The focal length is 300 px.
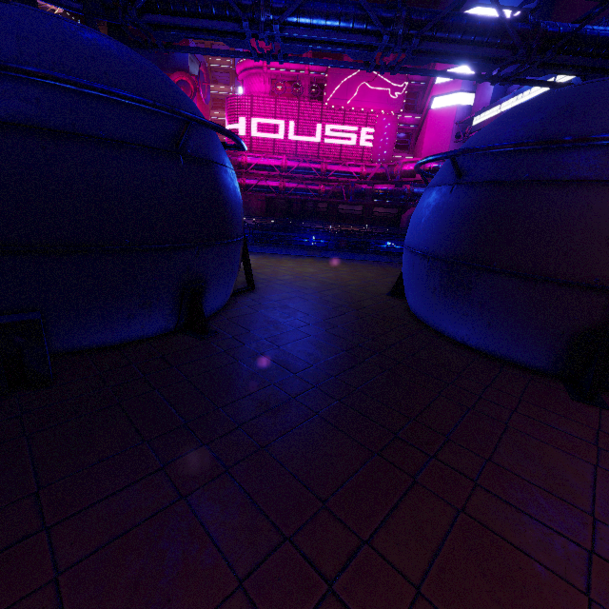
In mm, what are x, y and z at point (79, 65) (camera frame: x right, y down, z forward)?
(-3239, -3445, 4383)

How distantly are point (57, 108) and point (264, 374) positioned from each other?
4.61 m

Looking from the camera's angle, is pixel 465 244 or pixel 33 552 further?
pixel 465 244

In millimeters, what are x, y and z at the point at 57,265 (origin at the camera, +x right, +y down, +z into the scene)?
(-3408, -532, 4203)

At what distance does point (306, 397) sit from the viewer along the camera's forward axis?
4246 millimetres

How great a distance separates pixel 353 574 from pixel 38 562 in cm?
224

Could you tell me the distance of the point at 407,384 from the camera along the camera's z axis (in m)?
4.76

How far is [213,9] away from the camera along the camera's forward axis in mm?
10828

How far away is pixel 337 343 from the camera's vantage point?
6.01 meters

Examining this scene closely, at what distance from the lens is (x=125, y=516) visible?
2.50 metres

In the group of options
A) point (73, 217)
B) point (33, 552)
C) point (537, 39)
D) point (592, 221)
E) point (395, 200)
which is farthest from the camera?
point (395, 200)

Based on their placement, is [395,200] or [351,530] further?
[395,200]

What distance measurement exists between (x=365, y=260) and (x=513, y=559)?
1483 centimetres

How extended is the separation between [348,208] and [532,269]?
40310 millimetres

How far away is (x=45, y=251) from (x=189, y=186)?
2346 millimetres

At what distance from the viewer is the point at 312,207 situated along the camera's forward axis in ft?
141

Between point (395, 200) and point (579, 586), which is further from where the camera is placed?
point (395, 200)

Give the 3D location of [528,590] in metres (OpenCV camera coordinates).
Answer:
(1.63, 2.08, 2.21)

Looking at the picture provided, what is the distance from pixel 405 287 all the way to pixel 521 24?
11.3m

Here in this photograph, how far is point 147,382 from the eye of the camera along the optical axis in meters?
4.30

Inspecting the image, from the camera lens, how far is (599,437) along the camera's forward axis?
3.91m

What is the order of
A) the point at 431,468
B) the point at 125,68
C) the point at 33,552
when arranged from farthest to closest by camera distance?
1. the point at 125,68
2. the point at 431,468
3. the point at 33,552

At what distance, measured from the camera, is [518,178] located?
525 centimetres
